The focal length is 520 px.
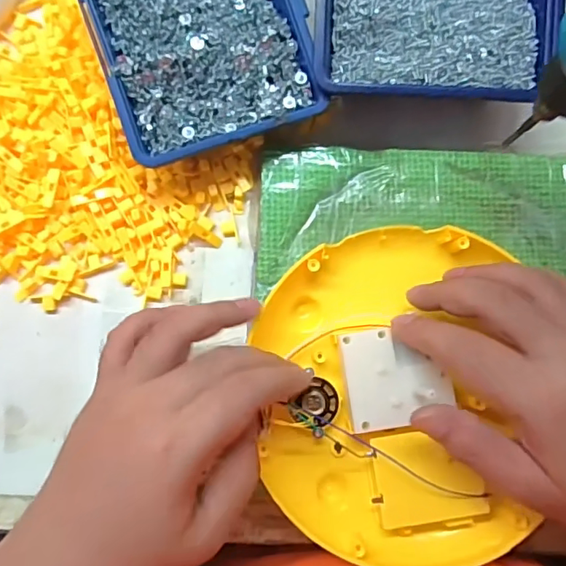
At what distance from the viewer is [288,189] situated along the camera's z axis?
32.6 cm

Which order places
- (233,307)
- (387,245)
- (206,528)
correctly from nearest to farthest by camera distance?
(206,528), (233,307), (387,245)

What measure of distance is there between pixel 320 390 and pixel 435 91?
7.22 inches

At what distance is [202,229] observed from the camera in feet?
1.084

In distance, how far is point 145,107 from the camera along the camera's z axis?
0.992 feet

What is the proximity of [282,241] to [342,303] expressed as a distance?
0.053 metres

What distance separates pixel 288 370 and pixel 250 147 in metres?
0.153

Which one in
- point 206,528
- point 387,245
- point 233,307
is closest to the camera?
point 206,528

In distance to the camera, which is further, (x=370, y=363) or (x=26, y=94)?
(x=26, y=94)

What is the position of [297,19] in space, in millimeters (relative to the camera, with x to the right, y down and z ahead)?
(8, -155, 300)

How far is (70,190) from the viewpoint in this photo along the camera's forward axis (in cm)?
32.4

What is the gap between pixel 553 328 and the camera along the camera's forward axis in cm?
23.9

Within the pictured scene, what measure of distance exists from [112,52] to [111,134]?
0.050 m

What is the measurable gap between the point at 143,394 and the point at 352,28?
23.5 centimetres

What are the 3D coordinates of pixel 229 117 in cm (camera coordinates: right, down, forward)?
(-3.3, -10.0, 31.1)

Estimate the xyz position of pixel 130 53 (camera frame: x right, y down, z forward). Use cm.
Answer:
(-9.0, -13.6, 30.4)

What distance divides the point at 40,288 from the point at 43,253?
0.022 m

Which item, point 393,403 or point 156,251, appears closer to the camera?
point 393,403

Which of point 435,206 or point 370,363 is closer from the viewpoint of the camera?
point 370,363

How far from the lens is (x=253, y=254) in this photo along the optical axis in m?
0.338

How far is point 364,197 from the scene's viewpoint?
0.326 metres

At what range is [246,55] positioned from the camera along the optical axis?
0.305 m

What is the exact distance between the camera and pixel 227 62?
0.306 metres
